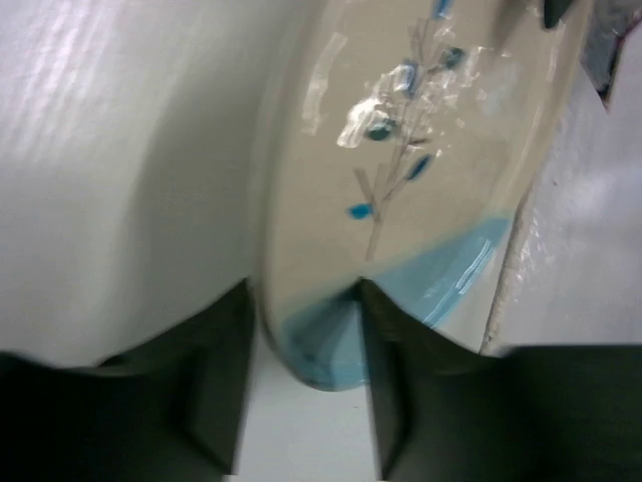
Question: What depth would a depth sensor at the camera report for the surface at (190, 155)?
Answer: 17.1 centimetres

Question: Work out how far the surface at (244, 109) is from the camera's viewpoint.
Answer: 18.4 centimetres

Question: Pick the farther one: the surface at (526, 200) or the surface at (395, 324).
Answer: the surface at (526, 200)

